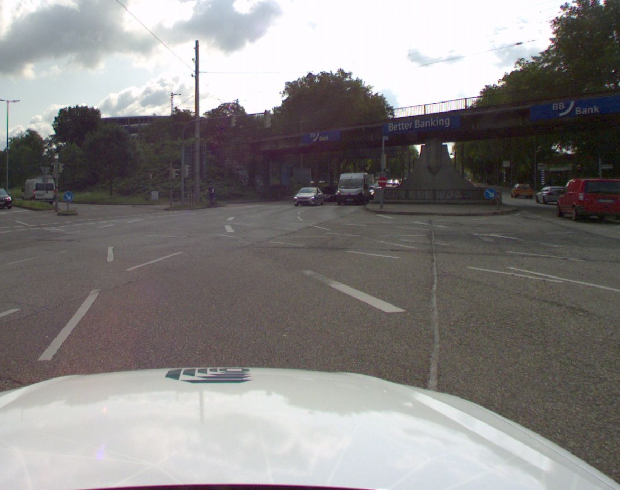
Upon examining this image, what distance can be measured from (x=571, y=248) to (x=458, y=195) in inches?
895

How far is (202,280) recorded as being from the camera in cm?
892

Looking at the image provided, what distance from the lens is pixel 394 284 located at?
8783mm

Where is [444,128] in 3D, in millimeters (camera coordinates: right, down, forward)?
(9152, -8411, 38877)

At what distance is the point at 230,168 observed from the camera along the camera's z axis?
5861 cm

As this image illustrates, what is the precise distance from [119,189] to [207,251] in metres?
54.9

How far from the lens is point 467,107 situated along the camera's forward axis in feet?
123

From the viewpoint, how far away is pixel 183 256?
1290cm

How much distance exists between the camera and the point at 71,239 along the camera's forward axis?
19.1 m

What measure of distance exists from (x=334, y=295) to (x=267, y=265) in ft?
11.3

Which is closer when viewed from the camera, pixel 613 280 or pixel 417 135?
pixel 613 280

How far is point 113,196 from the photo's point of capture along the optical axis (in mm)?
55179

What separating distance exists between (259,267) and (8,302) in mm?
4882

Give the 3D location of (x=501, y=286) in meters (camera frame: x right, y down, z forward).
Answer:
(2.75, 0.56, 8.72)

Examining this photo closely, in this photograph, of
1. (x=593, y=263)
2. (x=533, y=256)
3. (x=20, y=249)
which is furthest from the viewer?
(x=20, y=249)

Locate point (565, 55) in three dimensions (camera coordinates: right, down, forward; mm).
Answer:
(29564, -22664, 66756)

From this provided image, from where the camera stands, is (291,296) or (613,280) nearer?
(291,296)

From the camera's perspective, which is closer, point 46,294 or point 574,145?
point 46,294

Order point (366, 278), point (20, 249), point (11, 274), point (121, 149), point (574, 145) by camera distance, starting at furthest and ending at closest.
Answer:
point (574, 145), point (121, 149), point (20, 249), point (11, 274), point (366, 278)

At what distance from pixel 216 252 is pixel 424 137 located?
31188mm

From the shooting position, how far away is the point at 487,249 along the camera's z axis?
14.6 meters

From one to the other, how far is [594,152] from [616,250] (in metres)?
48.3

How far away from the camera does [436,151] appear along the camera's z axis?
4106 cm
